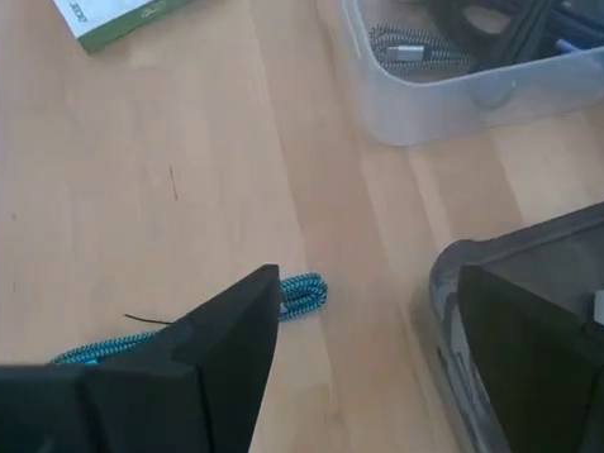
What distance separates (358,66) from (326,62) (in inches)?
2.04

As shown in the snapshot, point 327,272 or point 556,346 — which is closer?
point 556,346

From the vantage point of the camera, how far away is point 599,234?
251mm

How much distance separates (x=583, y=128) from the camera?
0.902 feet

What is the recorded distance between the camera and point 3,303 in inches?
10.05

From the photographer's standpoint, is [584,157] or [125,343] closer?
[125,343]

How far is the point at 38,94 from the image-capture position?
0.297m

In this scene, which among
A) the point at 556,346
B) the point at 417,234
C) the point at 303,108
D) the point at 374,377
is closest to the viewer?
the point at 556,346

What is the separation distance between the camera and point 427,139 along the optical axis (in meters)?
0.271

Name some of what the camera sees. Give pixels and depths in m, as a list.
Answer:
- teal strap (291, 296): 0.236 m
- dark bin (581, 277): 0.244 m

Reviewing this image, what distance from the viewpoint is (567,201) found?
0.261 meters

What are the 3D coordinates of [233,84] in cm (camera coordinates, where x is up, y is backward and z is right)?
(10.0, -29.3, -4.7)

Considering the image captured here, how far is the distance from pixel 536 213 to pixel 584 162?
53 millimetres

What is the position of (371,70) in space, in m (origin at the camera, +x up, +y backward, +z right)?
(0.085, -0.223, 0.038)

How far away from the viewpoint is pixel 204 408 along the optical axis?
0.063 meters

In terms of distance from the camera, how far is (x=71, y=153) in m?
0.282

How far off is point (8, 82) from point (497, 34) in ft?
1.100

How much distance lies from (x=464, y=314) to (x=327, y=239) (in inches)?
6.34
